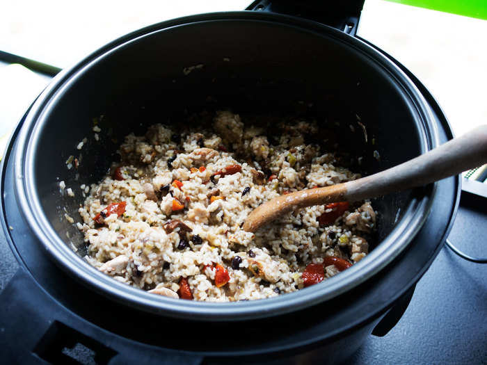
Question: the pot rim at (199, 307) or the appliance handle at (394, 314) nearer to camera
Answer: pot rim

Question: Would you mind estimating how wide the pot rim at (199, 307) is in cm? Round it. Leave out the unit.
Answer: 20

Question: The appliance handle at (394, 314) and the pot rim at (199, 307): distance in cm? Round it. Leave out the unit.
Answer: 12

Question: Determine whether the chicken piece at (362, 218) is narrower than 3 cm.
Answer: yes

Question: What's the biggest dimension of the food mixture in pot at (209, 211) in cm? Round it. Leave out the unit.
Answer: 19

